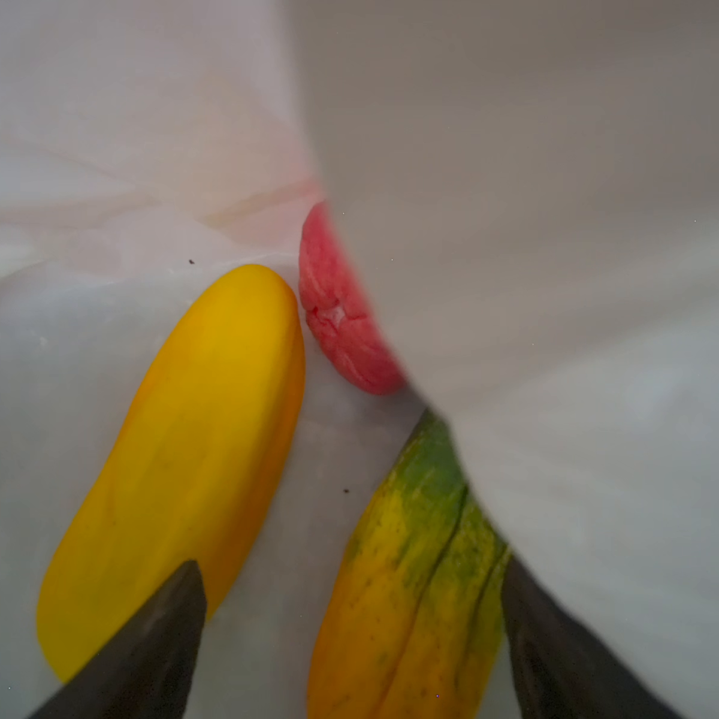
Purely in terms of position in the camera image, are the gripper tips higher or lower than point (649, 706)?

In the camera image, the gripper tips appear higher than point (649, 706).

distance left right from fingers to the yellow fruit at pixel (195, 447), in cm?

Looks like 4.6 cm left.

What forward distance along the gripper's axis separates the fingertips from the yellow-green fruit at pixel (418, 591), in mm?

Around 14 mm forward.

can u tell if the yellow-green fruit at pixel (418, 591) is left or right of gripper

My answer: right.

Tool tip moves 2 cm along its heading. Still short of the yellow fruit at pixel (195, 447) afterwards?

yes

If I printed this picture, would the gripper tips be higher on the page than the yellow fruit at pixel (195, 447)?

No.

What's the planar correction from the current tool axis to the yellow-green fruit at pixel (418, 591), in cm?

It's 2.0 cm right and 2.2 cm down.

